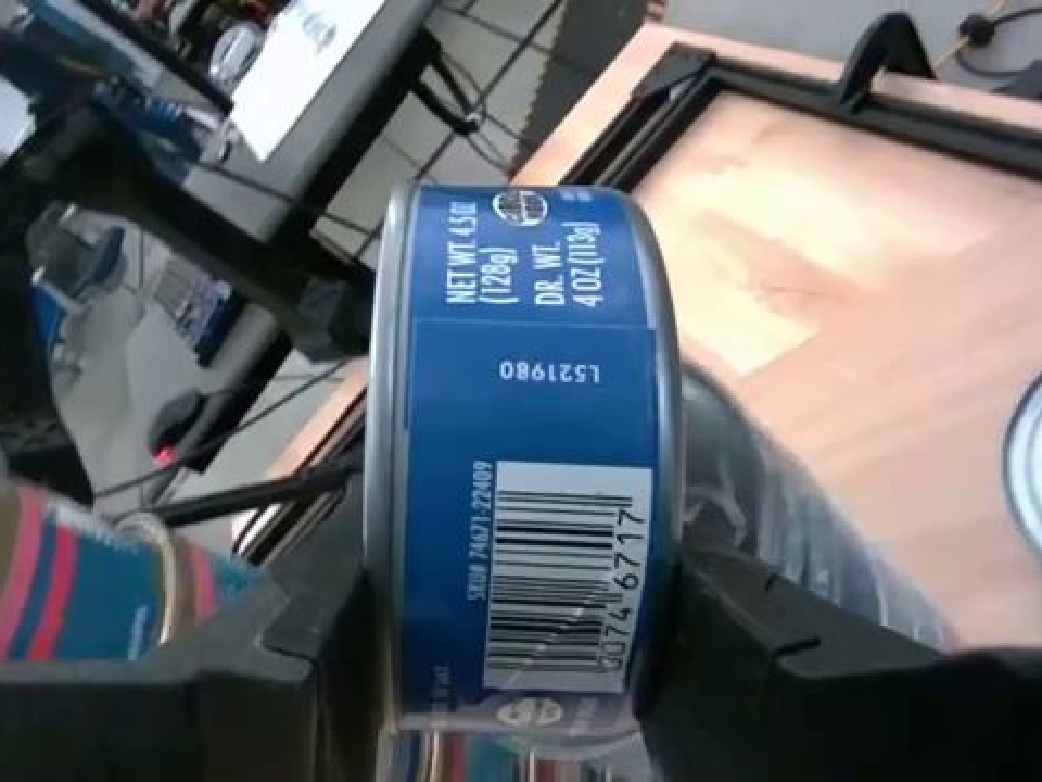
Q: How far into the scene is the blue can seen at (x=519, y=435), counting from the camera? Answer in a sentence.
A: The blue can seen at (x=519, y=435) appears at a camera distance of 79 millimeters.
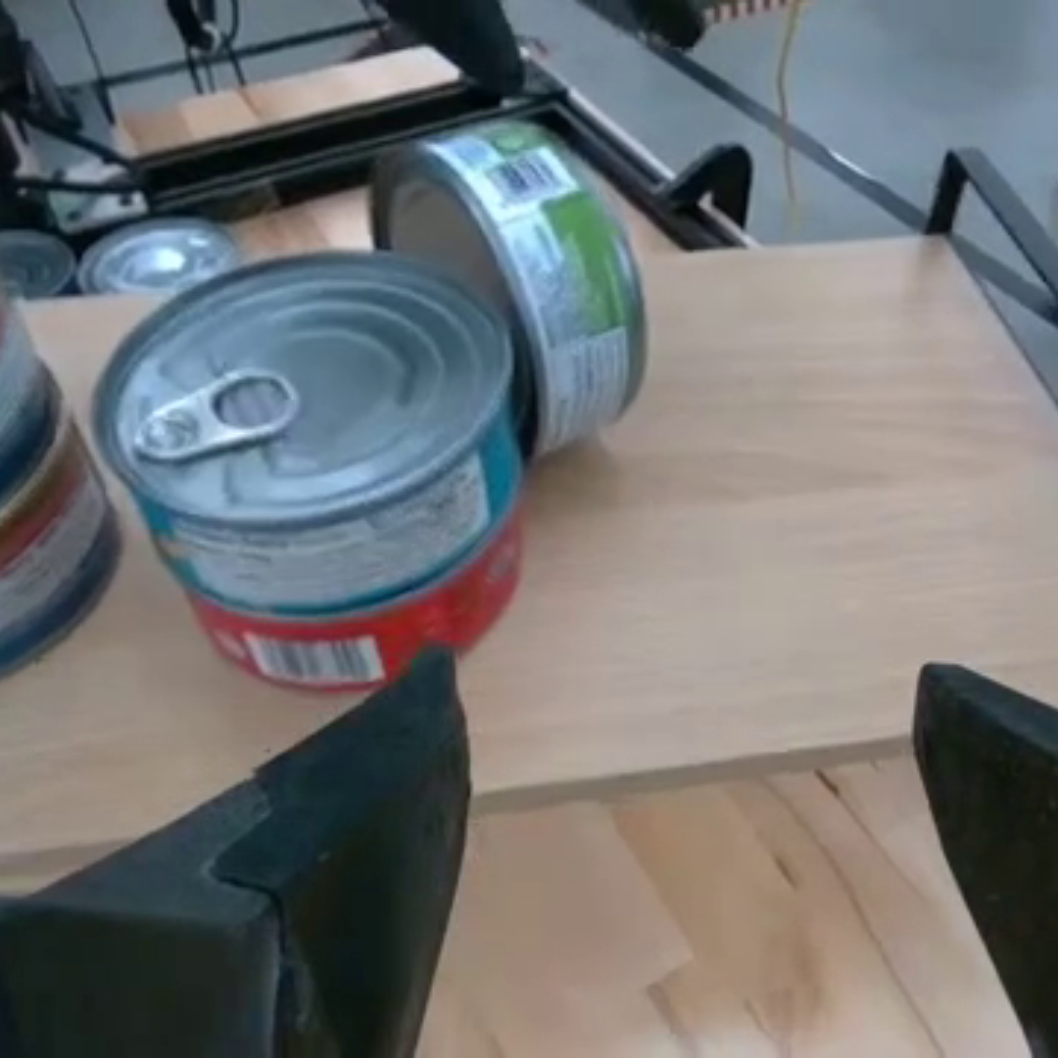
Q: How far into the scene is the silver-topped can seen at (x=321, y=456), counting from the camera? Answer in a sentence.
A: The silver-topped can seen at (x=321, y=456) appears at a camera distance of 185 millimeters.
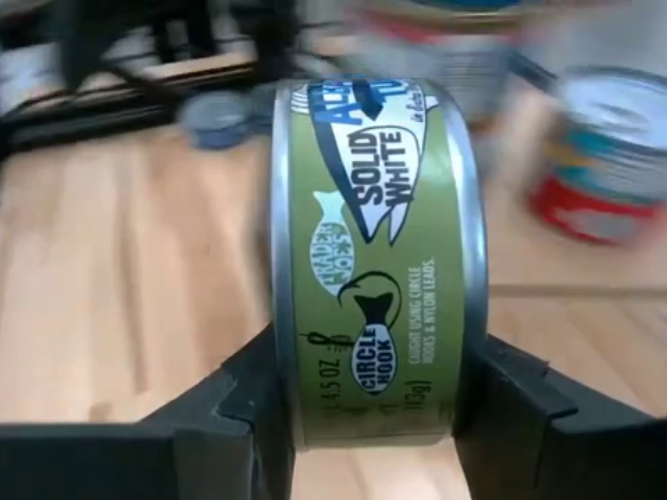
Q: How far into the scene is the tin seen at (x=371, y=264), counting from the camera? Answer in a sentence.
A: The tin seen at (x=371, y=264) appears at a camera distance of 77 millimeters.
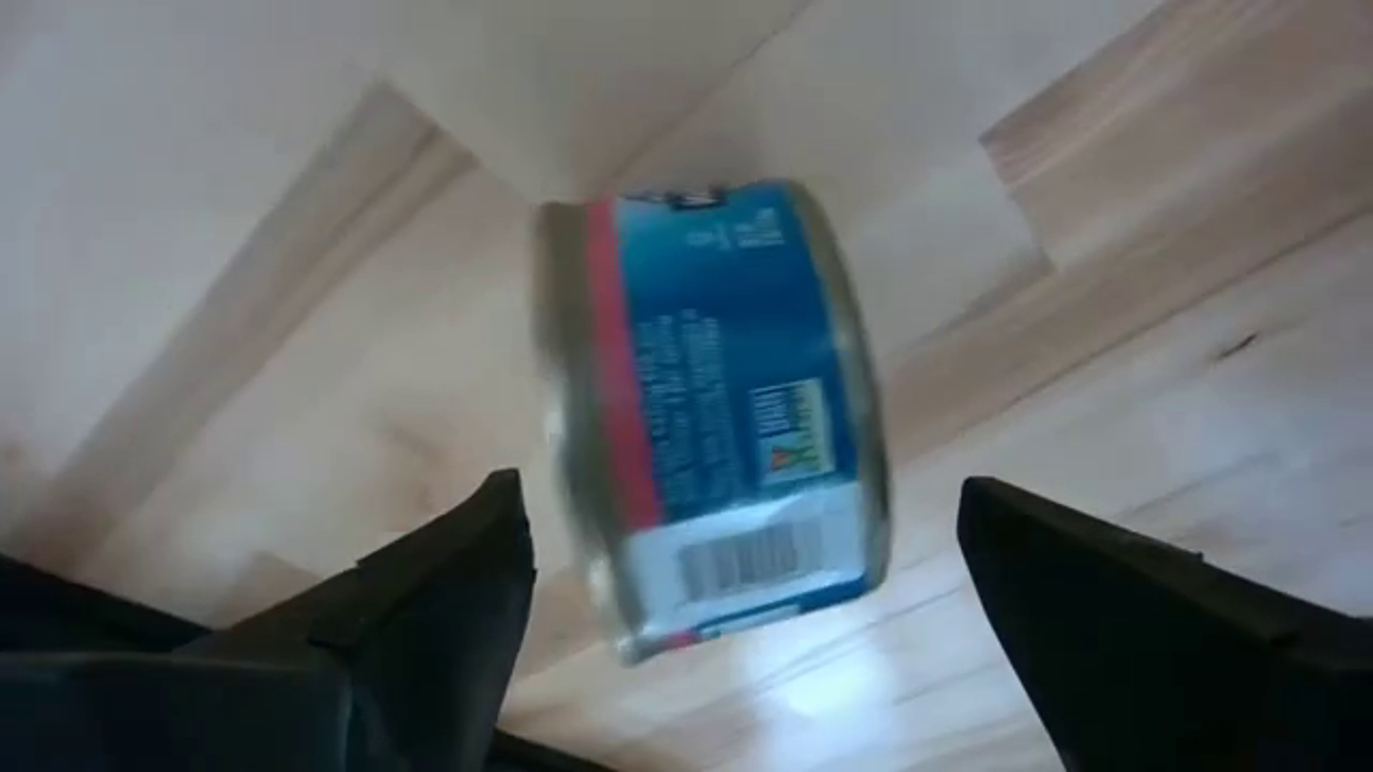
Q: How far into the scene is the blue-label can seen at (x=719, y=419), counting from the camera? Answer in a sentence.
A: The blue-label can seen at (x=719, y=419) appears at a camera distance of 90 millimeters.
